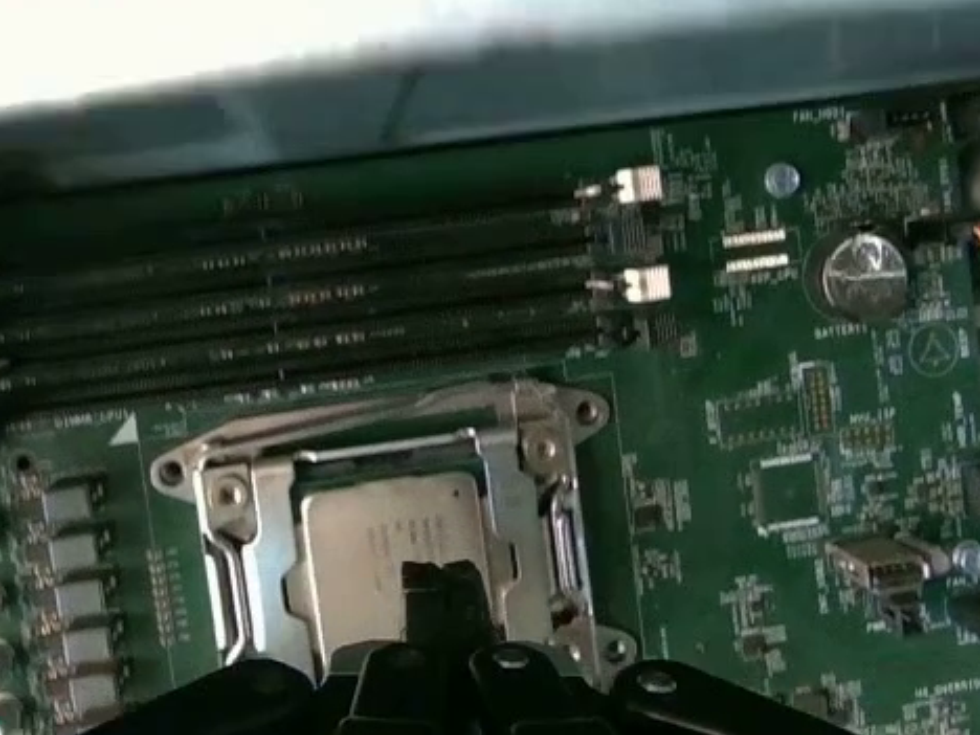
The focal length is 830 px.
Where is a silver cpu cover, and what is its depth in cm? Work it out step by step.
Position in the image: (315, 503)
Endpoints: (207, 569), (582, 530)
Apparent span = √((582 − 207)² + (569 − 530)²) = 377 px
Real span ≈ 8.2 cm
Depth = focal length × real span ÷ apparent span = 830 × 8.2 ÷ 377 = 18.1 cm
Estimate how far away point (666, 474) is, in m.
0.190
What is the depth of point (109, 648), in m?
0.177
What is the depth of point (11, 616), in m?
0.182
